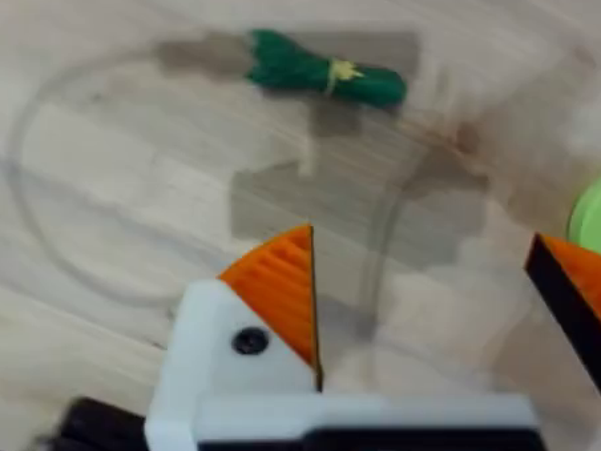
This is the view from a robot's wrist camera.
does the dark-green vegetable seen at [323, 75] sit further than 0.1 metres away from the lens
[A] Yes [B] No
[A] Yes
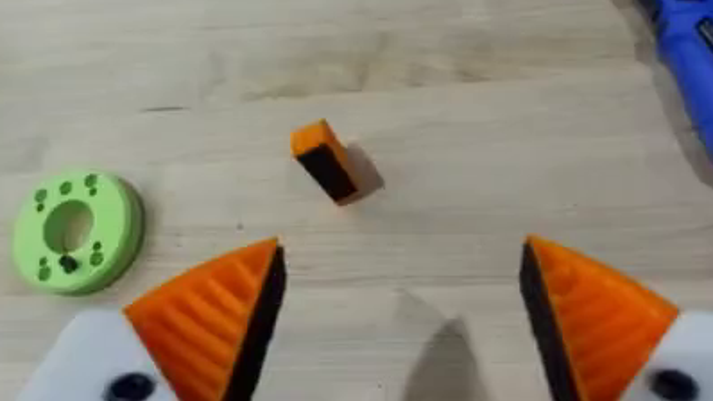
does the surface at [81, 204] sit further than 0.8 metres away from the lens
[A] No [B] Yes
[A] No
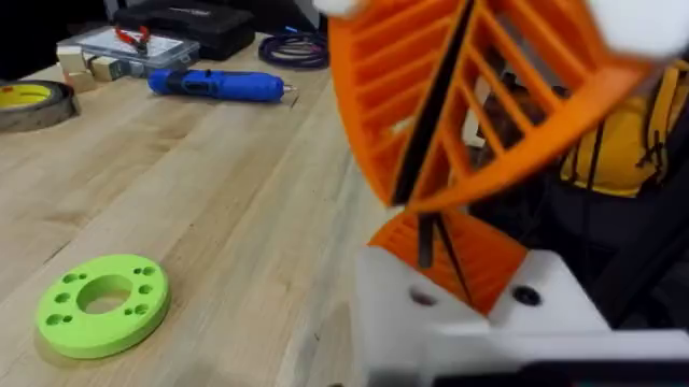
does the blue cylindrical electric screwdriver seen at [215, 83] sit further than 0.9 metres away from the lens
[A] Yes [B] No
[B] No
